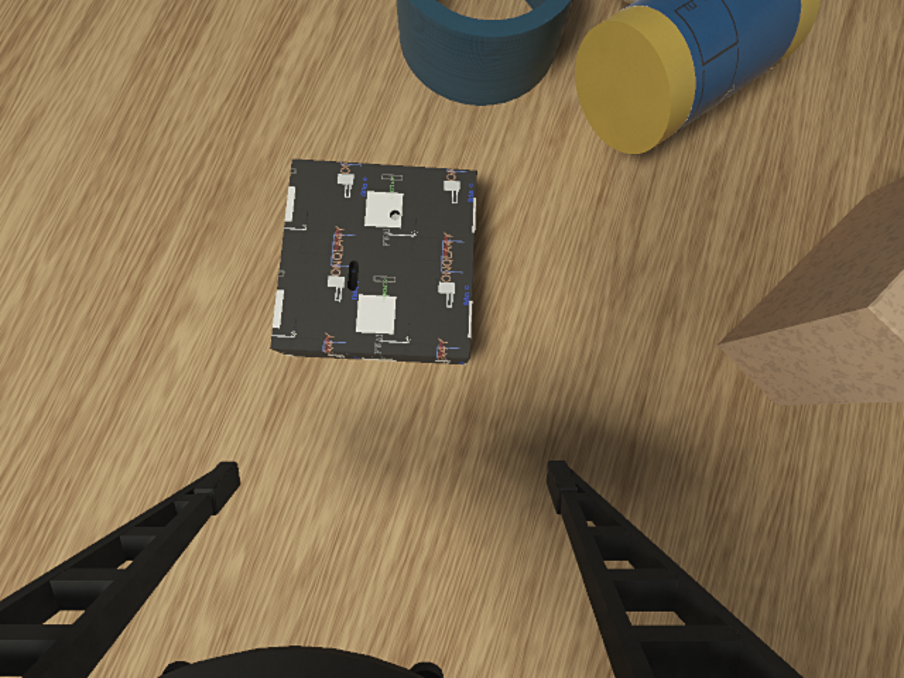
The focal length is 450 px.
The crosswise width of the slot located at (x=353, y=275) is 0.2 inches.
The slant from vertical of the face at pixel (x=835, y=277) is 0 degrees.
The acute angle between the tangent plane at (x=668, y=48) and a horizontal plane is 13 degrees.
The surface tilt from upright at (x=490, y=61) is 0 degrees.
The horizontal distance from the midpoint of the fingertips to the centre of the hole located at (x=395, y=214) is 4.5 inches.
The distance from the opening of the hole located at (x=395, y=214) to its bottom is 0.2 inches.
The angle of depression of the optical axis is 80 degrees.
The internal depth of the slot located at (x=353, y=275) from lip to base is 0.3 inches.
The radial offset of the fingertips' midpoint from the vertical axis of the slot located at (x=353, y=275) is 3.5 inches.
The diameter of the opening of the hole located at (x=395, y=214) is 0.2 inches.
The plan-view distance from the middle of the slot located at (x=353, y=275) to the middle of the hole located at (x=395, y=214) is 1.4 inches.
